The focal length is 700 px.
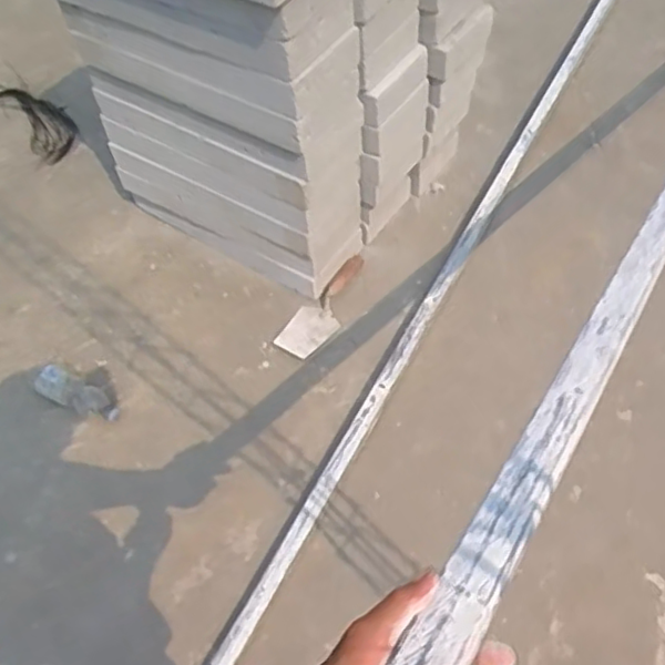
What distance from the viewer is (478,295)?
163.9cm

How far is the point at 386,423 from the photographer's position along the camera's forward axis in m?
1.484

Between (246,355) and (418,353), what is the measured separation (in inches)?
15.64

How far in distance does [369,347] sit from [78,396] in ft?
2.171

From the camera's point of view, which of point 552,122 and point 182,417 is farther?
point 552,122

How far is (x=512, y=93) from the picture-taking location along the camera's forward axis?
2.218m

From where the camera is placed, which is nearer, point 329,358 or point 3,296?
point 329,358

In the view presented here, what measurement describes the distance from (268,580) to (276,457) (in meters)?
0.257

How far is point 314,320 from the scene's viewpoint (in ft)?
5.481

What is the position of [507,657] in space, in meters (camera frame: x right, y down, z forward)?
(0.111, 0.206, 0.445)

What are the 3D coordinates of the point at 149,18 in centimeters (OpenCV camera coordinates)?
(-34.3, -58.7, 131.2)

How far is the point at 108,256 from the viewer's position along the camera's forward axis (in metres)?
1.833

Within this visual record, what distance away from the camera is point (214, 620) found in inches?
50.38

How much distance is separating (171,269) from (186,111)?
0.483 meters

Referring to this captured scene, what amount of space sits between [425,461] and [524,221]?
0.716 meters

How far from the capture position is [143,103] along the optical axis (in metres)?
1.587

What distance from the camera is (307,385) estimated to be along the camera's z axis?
5.158ft

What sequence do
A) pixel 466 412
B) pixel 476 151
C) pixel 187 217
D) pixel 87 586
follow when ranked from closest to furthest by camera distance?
pixel 87 586 → pixel 466 412 → pixel 187 217 → pixel 476 151

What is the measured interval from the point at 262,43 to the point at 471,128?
3.463 ft

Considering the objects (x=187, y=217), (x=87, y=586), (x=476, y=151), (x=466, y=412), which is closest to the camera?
(x=87, y=586)

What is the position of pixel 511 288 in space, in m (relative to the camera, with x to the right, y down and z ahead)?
(0.422, -0.103, 1.656)

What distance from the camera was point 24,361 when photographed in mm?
1671

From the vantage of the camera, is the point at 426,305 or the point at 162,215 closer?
the point at 426,305
